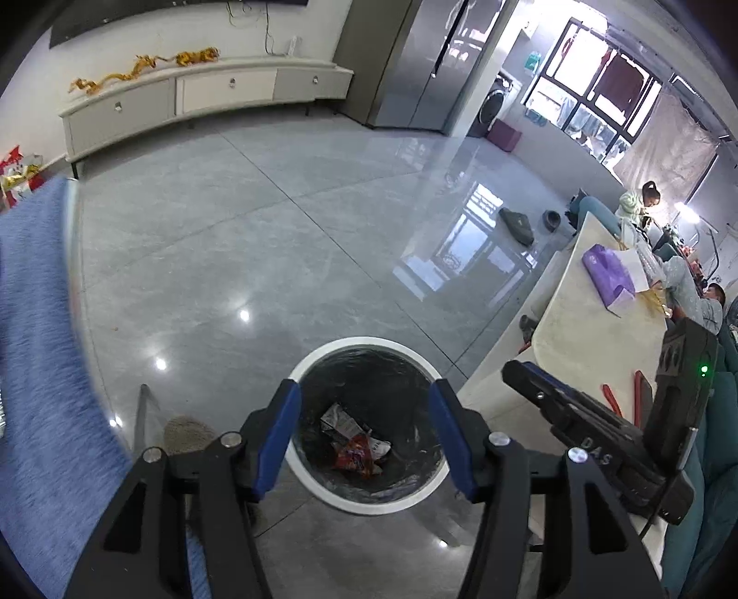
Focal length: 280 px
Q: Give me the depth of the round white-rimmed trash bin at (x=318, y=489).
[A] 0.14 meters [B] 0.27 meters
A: B
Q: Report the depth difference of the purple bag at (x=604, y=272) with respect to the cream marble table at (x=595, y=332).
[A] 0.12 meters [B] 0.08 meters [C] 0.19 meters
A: B
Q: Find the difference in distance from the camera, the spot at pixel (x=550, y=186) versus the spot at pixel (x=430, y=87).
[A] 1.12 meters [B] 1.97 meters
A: A
